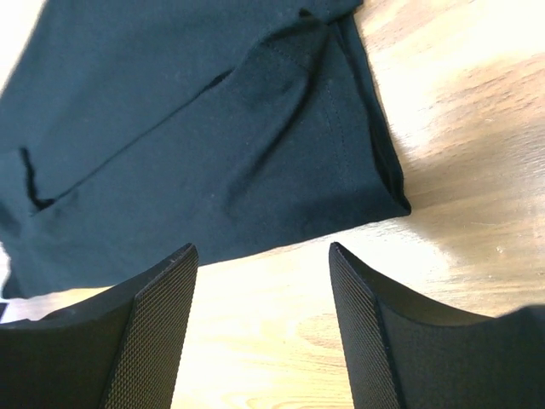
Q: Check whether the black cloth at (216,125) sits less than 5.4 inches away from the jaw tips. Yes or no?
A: Yes.
